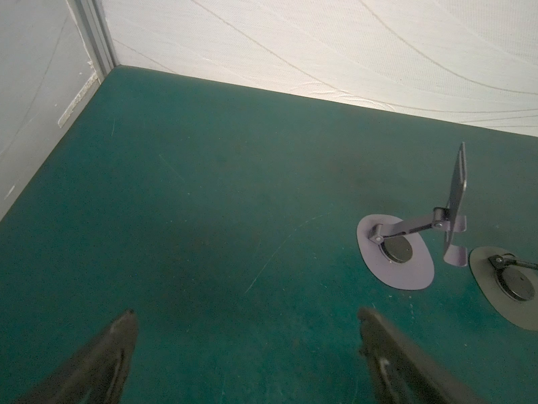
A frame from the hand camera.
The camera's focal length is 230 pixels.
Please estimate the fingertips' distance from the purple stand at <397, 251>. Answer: 0.223 metres
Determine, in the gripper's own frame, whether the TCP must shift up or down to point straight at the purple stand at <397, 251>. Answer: down
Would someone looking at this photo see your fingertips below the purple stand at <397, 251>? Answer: yes
